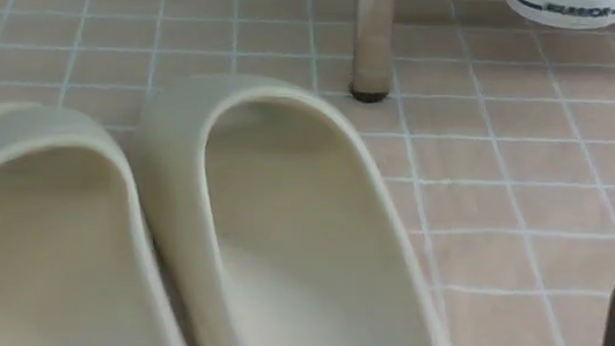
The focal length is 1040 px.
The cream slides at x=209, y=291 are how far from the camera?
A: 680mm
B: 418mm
B
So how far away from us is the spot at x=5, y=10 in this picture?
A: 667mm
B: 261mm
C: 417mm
A
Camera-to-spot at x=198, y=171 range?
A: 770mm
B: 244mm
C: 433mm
C
